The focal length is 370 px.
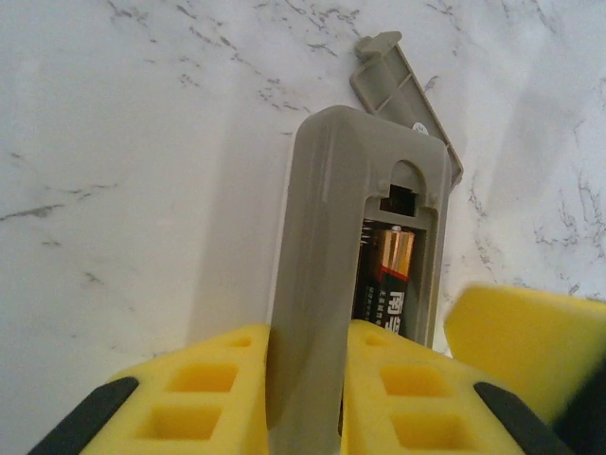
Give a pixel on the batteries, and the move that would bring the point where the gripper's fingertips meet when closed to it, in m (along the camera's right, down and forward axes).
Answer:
(388, 285), offset (0.021, -0.015, -0.001)

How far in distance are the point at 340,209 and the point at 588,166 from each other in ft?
0.65

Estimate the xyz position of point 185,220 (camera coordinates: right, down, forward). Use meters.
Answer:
(-0.027, -0.001, 0.085)

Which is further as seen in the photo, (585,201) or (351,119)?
(585,201)

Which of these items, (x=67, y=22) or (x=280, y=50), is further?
(x=280, y=50)

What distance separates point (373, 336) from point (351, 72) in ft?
0.25

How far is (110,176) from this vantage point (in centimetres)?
7.6

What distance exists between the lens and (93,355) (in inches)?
2.96

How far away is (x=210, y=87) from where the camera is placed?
88mm

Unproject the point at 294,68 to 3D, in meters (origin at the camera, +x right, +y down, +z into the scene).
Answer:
(-0.002, -0.043, 0.100)

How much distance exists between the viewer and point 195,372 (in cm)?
7.1

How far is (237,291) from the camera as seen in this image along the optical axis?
0.09 metres

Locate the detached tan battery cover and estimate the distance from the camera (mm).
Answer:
[407,95], 122 mm

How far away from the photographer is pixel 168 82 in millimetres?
82

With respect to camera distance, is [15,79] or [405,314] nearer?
[15,79]

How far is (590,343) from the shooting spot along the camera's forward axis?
62mm

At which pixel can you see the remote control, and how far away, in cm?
[327,246], 8.5 cm

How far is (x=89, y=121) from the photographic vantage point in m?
0.07

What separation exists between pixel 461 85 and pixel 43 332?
15.1cm

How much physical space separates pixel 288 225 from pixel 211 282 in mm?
23
